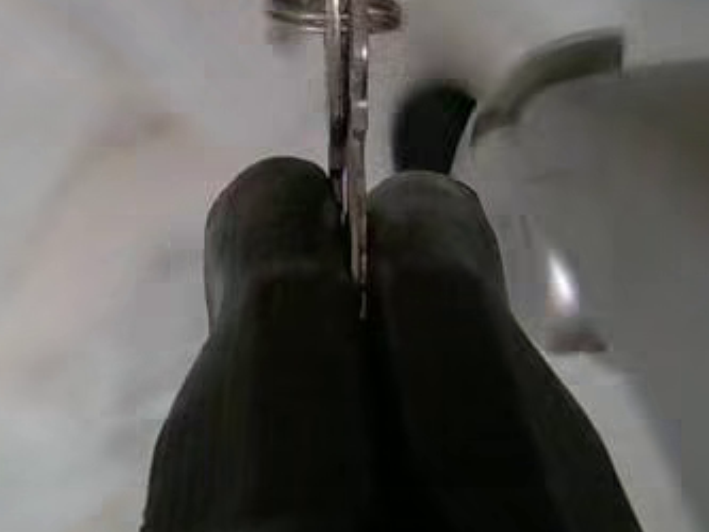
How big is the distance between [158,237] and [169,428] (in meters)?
0.59

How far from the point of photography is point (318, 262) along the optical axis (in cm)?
7.6

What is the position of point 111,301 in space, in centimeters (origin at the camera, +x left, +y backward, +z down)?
(18.9, -65.8, 2.7)

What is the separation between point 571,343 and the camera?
0.28 metres

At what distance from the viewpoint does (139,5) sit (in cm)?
58.5

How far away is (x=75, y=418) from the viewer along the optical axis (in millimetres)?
716

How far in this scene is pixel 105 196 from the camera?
63.0cm

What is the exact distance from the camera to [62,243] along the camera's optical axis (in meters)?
0.64

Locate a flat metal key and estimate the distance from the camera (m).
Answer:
(348, 96), 0.101 m

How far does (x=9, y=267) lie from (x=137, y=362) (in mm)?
126

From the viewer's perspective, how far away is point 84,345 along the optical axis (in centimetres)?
67.6

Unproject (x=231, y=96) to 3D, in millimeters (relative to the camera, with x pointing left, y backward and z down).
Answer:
(89, -603, -121)

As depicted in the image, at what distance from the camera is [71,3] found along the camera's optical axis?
586mm
